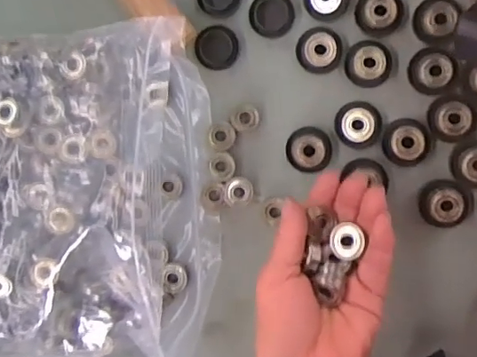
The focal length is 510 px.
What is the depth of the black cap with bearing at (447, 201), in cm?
34.4
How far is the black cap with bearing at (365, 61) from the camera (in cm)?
34.9
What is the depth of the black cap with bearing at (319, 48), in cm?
35.5
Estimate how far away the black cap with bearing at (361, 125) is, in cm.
35.2
